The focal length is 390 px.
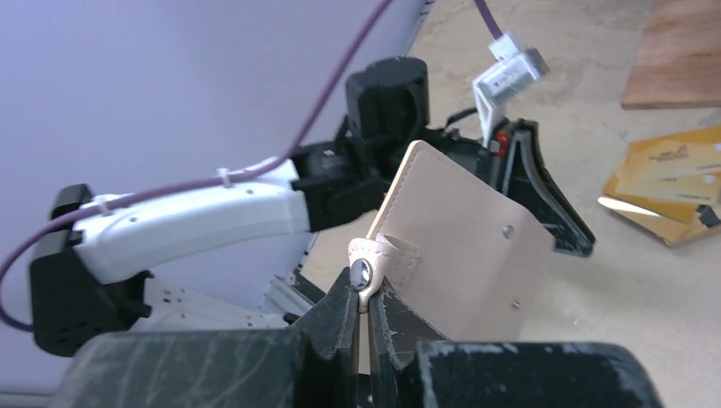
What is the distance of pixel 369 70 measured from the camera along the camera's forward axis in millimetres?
321

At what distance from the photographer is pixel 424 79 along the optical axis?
12.17 inches

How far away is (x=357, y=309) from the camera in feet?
0.325

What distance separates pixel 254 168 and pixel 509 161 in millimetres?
221

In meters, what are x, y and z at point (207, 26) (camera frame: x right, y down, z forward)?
(-0.255, -0.296, 0.646)

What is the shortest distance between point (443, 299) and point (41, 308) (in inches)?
12.81

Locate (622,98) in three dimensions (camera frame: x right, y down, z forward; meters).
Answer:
(0.329, -0.133, 0.471)

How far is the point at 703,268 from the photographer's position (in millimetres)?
353

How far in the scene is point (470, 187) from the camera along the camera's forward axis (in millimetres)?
156

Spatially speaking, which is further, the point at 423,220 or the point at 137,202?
the point at 137,202

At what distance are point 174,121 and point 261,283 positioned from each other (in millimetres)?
367

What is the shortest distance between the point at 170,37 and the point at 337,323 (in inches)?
26.56

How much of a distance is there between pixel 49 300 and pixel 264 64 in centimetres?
53.9

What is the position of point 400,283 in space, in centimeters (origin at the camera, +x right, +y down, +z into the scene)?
(1.5, 2.9, 13.7)

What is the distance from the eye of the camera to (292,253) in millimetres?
847

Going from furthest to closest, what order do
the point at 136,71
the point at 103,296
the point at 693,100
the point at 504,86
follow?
the point at 136,71 → the point at 693,100 → the point at 103,296 → the point at 504,86

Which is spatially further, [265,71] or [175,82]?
[265,71]

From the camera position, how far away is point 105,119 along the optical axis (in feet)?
1.928

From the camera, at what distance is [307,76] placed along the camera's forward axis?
2.541ft

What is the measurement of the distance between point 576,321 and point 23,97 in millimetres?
753

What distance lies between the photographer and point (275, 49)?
0.724 meters

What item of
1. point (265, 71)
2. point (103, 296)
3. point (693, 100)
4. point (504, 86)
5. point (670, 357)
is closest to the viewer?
point (504, 86)

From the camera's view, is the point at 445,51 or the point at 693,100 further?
the point at 445,51
